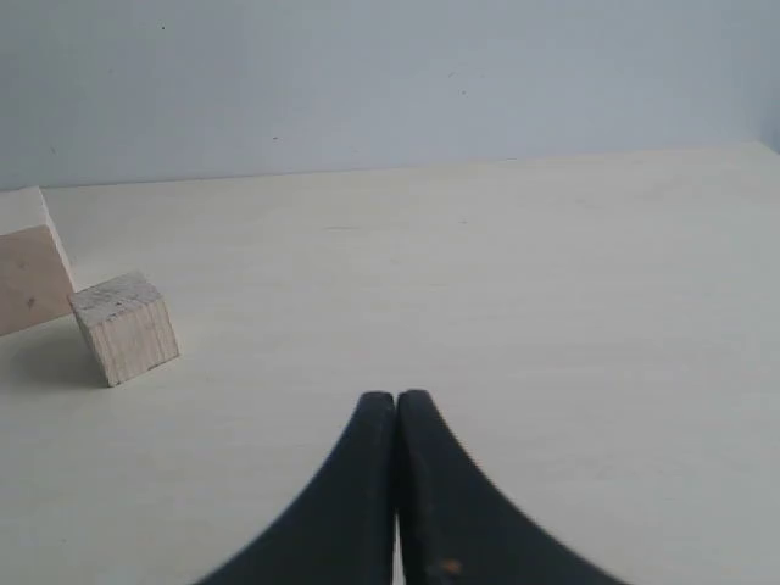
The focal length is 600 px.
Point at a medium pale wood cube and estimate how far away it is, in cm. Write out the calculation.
Pixel: (123, 319)
Edges: (107, 281), (147, 370)
Span in pixels = √((147 − 107)² + (370 − 281)²) = 98 px
Real span ≈ 6.7 cm
Distance from the camera = focal length × real span / span in pixels = 600 × 6.7 / 98 = 41.0 cm
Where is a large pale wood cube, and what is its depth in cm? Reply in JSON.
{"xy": [37, 285], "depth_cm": 45.8}
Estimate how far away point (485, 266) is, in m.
0.51
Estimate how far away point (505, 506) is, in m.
0.08
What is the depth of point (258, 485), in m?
0.33
